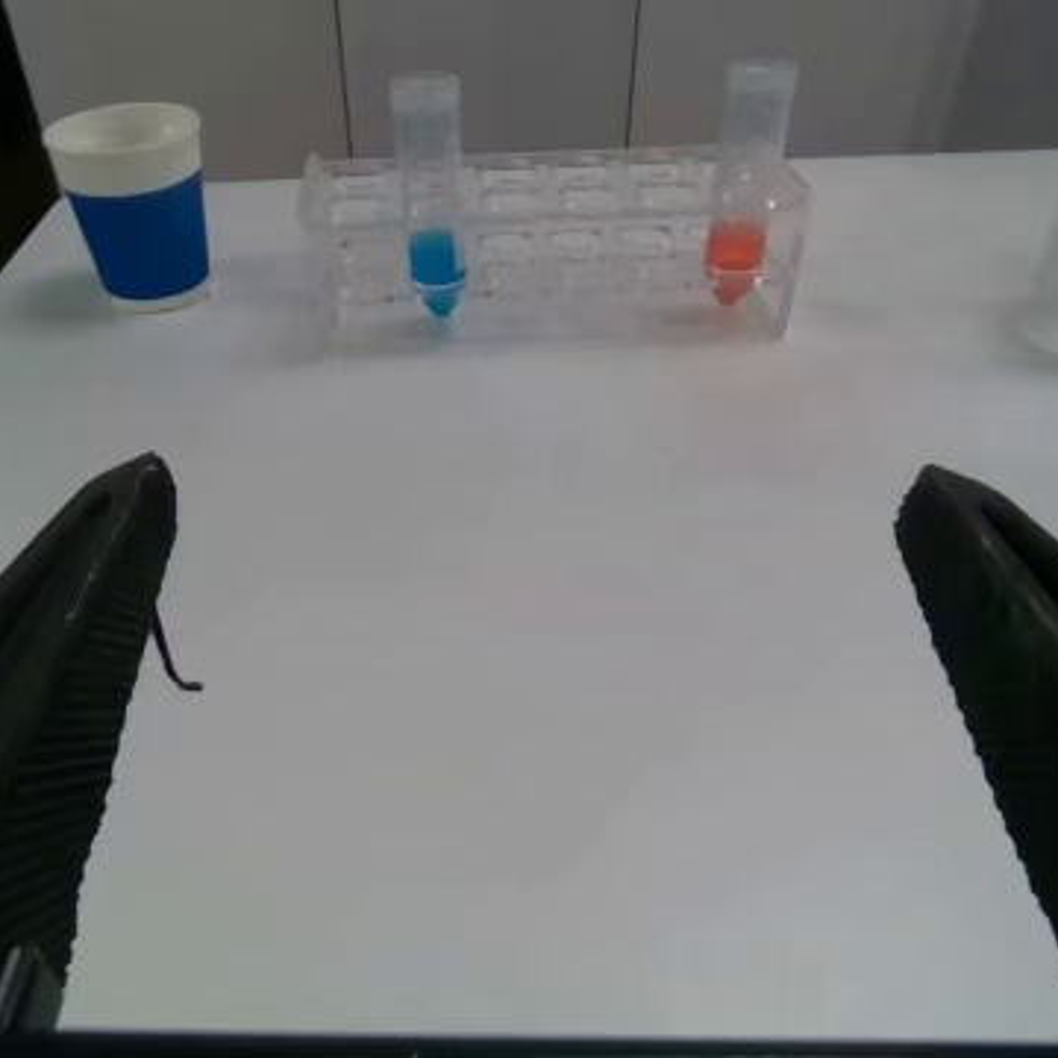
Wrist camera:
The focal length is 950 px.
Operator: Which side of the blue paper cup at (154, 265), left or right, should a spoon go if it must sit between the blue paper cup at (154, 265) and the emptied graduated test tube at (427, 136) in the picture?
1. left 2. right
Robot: 2
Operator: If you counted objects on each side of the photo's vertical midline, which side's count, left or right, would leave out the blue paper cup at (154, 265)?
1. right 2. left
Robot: 1
